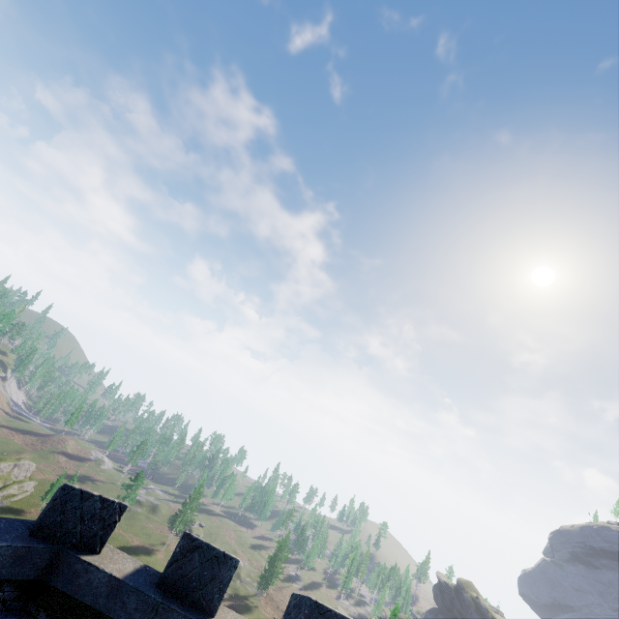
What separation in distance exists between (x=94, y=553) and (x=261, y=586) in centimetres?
8222

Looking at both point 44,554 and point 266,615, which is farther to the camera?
point 266,615

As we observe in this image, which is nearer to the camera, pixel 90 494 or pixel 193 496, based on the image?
pixel 90 494

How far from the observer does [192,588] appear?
6332 mm

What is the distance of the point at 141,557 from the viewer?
62125mm

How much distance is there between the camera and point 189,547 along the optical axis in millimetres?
6551

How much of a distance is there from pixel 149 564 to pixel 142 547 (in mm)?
5354

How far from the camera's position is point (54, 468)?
79.3 m

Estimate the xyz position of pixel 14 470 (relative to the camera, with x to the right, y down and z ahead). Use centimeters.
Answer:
(-6015, 3278, 6300)

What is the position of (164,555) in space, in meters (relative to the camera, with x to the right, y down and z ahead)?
(-31.86, 54.23, 68.19)

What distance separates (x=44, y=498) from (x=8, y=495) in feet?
19.0

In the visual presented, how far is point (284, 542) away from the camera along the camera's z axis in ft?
239

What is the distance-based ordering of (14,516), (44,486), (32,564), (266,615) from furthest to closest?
(44,486) → (266,615) → (14,516) → (32,564)

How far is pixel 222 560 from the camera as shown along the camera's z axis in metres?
6.56

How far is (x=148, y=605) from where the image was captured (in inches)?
233

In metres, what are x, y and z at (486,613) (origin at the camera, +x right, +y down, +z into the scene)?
(43.19, 74.02, 75.31)

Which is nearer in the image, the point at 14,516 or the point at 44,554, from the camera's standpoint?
the point at 44,554

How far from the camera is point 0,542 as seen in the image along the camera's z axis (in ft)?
17.7

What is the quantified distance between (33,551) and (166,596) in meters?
2.61

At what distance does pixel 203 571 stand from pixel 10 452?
102 meters

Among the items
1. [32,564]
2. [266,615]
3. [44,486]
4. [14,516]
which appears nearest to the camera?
[32,564]

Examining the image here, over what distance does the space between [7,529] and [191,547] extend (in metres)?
3.38

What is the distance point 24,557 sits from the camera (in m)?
5.61
